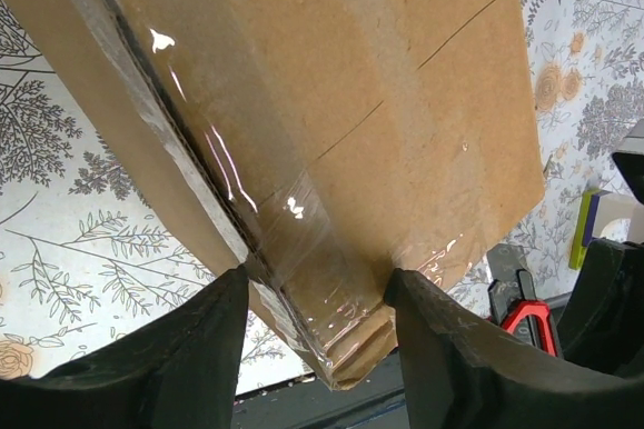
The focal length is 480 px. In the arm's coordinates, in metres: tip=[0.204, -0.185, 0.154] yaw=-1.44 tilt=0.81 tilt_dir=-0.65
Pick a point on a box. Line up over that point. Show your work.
Box: at (297, 81)
Going straight down, the gripper lands at: (326, 279)
Gap right in the picture ≈ -0.015 m
Gap up in the picture ≈ 0.061 m
Picture right, in the arm's axes = (cos(yaw), sin(yaw)) = (cos(-1.44), sin(-1.44)) = (0.130, -0.991)
Picture up, in the arm's axes = (-sin(yaw), cos(yaw)) = (0.991, 0.130)
Move = gap right · picture right + gap up · picture up = -0.015 · (0.130, -0.991) + 0.061 · (0.991, 0.130) = (0.059, 0.023) m
Goal = tip + move = (0.204, -0.185) + (0.059, 0.023) = (0.263, -0.162) m
Distance to move = √(0.059² + 0.023²) = 0.063 m
Already lined up (within 0.02 m)? 0.063 ≥ 0.02, so no
